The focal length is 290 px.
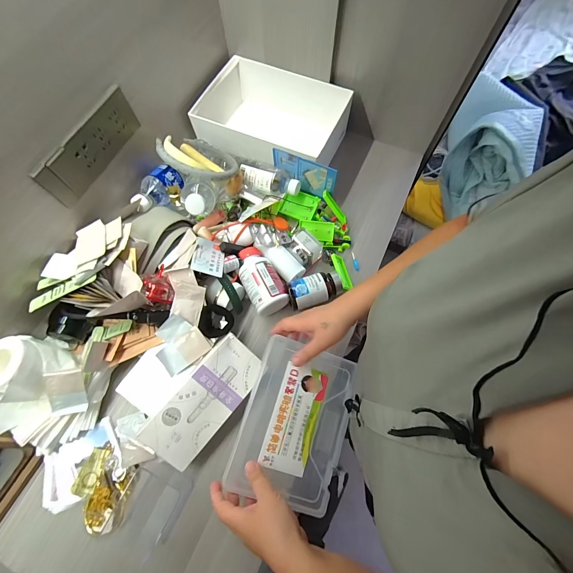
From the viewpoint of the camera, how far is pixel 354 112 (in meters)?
0.67

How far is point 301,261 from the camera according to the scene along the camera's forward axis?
57.5 centimetres

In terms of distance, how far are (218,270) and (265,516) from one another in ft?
1.17

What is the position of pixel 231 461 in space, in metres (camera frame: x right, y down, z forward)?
(-0.081, 0.259, 0.433)

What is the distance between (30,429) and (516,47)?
1903 mm

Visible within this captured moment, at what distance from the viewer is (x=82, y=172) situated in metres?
0.46

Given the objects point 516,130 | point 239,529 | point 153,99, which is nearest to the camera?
point 239,529

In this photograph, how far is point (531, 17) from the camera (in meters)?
1.22

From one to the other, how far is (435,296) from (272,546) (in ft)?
1.09

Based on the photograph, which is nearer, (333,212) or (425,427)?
(425,427)

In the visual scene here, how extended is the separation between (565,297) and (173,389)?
1.642 feet

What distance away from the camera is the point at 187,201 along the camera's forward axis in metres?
0.48

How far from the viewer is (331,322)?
424mm

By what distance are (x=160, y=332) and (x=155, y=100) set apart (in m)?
0.45

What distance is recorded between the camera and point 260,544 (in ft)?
1.12

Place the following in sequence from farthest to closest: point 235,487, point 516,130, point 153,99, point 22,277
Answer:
1. point 516,130
2. point 153,99
3. point 22,277
4. point 235,487

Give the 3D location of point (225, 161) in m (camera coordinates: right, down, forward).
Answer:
(-0.133, -0.272, 0.634)

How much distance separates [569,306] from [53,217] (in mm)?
648

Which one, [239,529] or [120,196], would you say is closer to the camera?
[239,529]

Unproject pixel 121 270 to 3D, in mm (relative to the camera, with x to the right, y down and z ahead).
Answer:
(-277, -27, 491)

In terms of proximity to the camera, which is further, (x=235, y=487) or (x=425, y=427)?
(x=235, y=487)

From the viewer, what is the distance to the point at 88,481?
46.4 centimetres

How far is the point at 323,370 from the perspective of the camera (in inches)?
18.25
